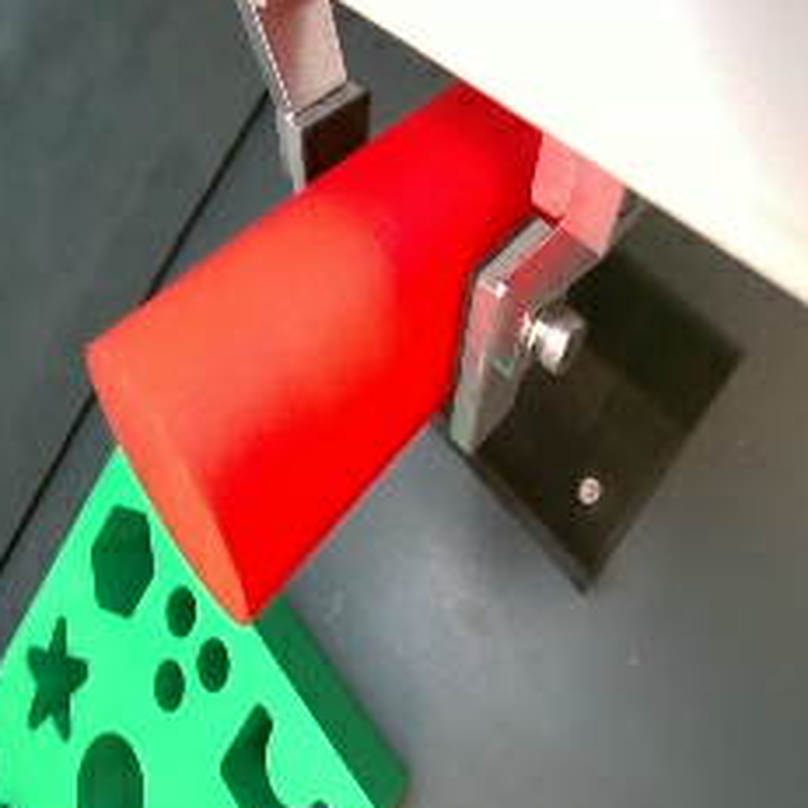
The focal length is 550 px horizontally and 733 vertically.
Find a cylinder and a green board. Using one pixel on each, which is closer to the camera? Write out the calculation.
Cylinder: pixel (257, 397), depth ≈ 10.1 cm
Green board: pixel (131, 732), depth ≈ 31.7 cm
Compare the depths: 10.1 < 31.7
Closer to the camera: cylinder
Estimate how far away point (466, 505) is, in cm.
31.1
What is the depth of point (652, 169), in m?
0.067
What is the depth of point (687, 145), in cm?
6.2
